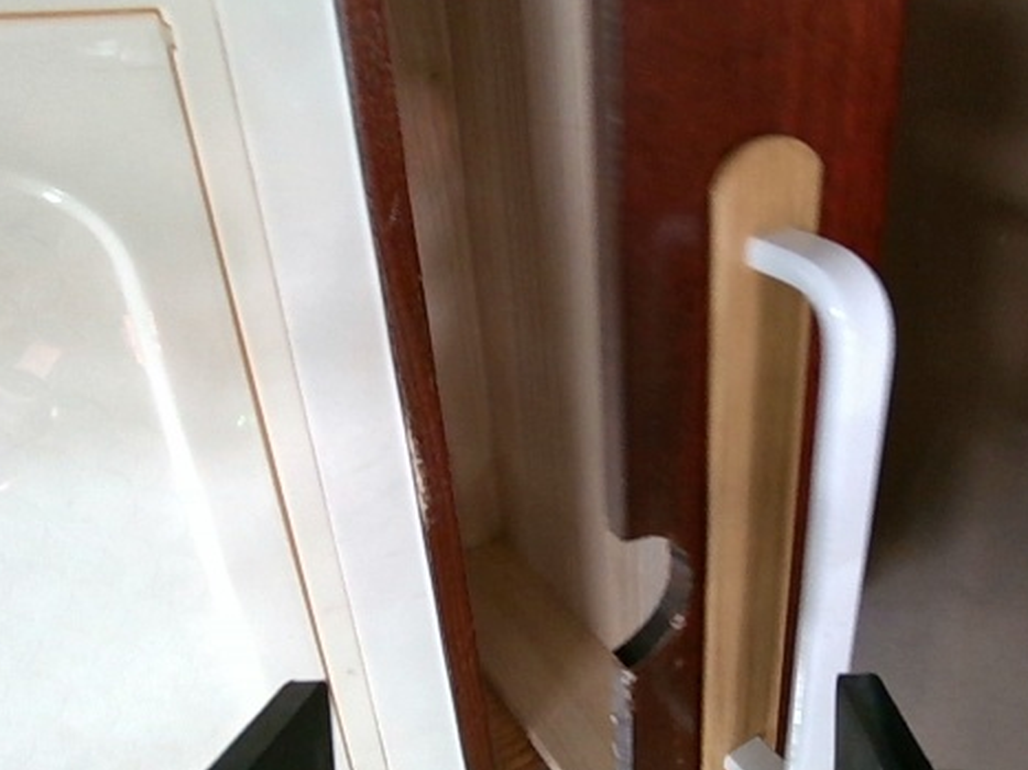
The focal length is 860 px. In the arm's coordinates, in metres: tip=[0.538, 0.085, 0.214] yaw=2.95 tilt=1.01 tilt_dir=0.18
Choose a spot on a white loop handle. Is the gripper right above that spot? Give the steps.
White loop handle: at (833, 520)
Spot straight below the gripper: (829, 524)
Offset right in the picture ≈ 0.001 m
Offset up in the picture ≈ 0.002 m
Picture right, in the arm's axes = (cos(yaw), sin(yaw)) = (cos(2.95), sin(2.95)) = (-0.982, 0.190)
Picture up, in the arm's axes = (-sin(yaw), cos(yaw)) = (-0.190, -0.982)
Move = offset right * picture right + offset up * picture up = 0.001 * (-0.982, 0.190) + 0.002 * (-0.190, -0.982) = (-0.001, -0.002) m
Goal = tip + move = (0.538, 0.085) + (-0.001, -0.002) = (0.537, 0.083) m
Distance to move = sqrt((-0.001)^2 + (-0.002)^2) = 0.002 m
Lined up (within 0.02 m)? 0.002 < 0.02, so yes
